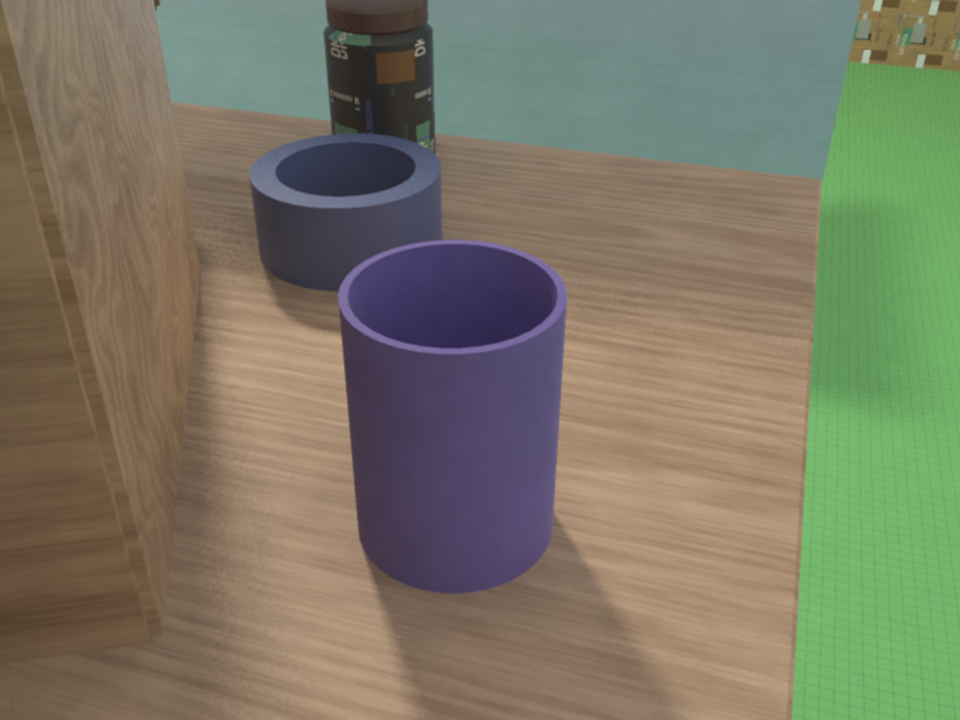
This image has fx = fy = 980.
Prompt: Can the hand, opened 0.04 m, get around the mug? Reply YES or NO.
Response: NO

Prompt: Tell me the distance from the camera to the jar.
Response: approximately 0.596 m

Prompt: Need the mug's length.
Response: approximately 0.123 m

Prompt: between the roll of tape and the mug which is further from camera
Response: the roll of tape

